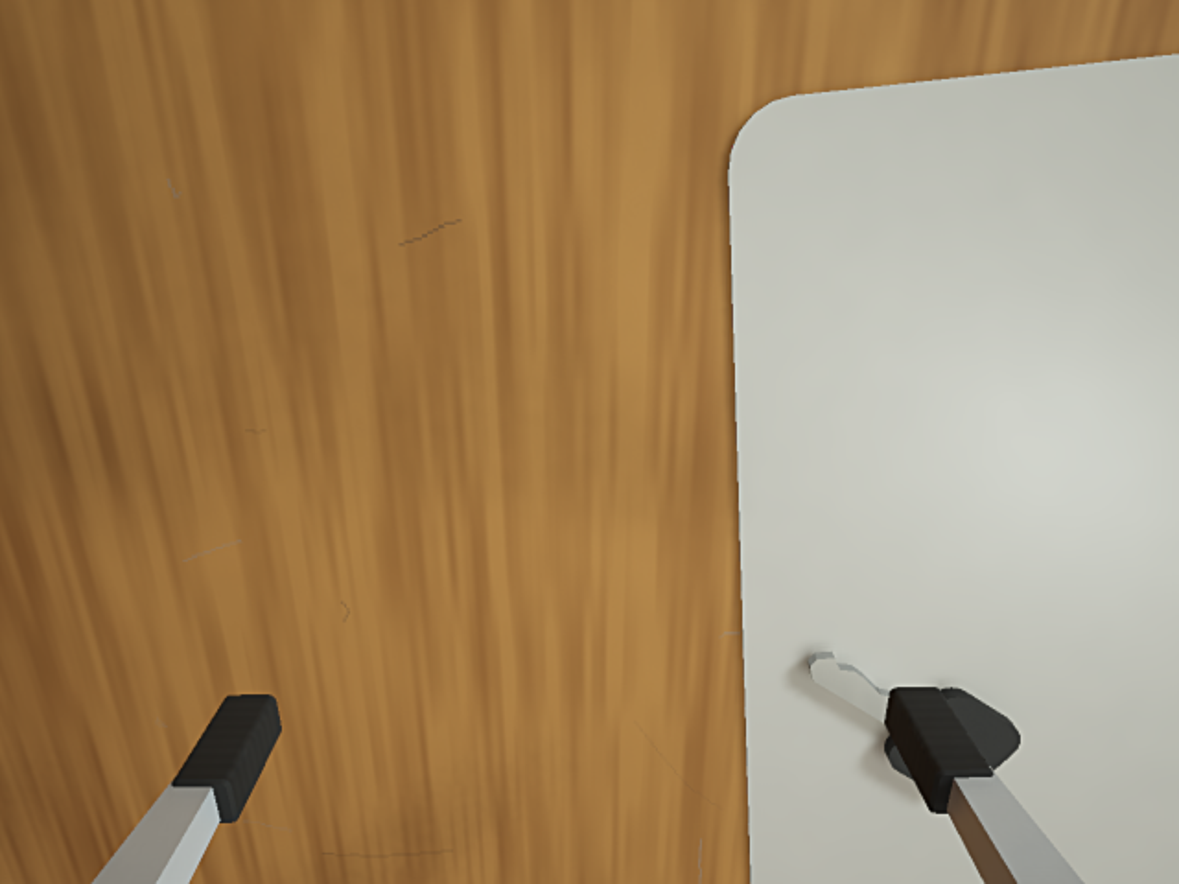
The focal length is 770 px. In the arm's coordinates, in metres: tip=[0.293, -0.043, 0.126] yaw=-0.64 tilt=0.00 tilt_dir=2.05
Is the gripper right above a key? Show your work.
Key: pixel (872, 702)
Where the gripper would land: (583, 567)
Offset right in the picture ≈ 0.064 m
Offset up in the picture ≈ -0.033 m
Picture right, in the arm's axes = (cos(yaw), sin(yaw)) = (cos(-0.64), sin(-0.64)) = (0.802, -0.597)
Picture up, in the arm's axes = (-sin(yaw), cos(yaw)) = (0.597, 0.802)
Move = offset right · picture right + offset up · picture up = 0.064 · (0.802, -0.597) + (-0.033) · (0.597, 0.802) = (0.032, -0.065) m
Target = tip + move = (0.293, -0.043) + (0.032, -0.065) = (0.325, -0.108) m
Distance to move = √(0.032² + (-0.065)²) = 0.072 m
Lined up (within 0.02 m)? 0.072 ≥ 0.02, so no
